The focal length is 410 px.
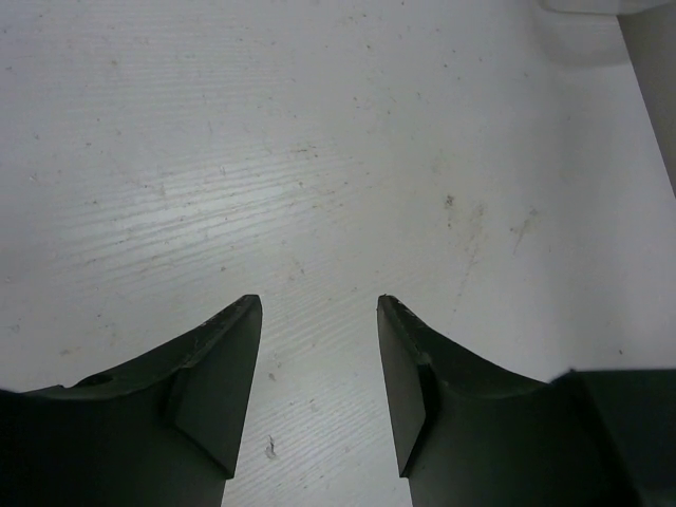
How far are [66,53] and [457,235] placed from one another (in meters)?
0.251

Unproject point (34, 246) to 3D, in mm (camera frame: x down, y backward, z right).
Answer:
(-5, -169, -123)

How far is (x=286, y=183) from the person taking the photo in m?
0.232

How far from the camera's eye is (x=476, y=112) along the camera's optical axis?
32.6cm

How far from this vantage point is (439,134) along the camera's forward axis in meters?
0.301

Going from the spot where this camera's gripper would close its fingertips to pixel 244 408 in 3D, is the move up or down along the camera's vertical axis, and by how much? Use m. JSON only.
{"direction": "down", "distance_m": 0.030}

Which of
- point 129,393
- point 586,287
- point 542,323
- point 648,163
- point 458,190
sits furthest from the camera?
point 648,163

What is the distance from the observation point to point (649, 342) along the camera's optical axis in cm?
41.4

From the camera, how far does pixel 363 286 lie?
24.8 centimetres

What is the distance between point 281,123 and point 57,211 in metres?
0.122

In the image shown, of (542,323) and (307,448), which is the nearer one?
(307,448)

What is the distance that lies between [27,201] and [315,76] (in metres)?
0.168

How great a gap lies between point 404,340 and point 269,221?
0.141 meters

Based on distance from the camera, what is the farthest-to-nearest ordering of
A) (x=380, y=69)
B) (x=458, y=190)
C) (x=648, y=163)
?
(x=648, y=163)
(x=458, y=190)
(x=380, y=69)

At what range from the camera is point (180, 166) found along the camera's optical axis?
8.02 inches

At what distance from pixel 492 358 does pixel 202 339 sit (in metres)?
0.251

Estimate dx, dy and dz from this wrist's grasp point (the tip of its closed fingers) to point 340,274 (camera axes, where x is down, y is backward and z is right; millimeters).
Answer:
(-8, -92, 11)

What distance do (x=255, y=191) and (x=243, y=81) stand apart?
0.207ft

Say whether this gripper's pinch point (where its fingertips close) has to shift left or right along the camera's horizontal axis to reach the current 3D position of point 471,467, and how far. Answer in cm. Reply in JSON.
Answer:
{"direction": "right", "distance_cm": 2.5}

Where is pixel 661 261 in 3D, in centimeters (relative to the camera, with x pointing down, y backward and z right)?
(0.2, -45.2, 36.8)

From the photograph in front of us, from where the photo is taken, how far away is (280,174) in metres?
0.231

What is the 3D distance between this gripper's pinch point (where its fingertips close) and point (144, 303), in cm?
8.9

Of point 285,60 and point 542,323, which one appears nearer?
point 285,60

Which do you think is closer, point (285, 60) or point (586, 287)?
point (285, 60)

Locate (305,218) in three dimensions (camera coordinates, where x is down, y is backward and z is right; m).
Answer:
(-0.023, -0.235, -0.014)

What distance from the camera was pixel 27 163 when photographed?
0.172 meters

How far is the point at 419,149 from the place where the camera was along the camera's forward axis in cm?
28.8
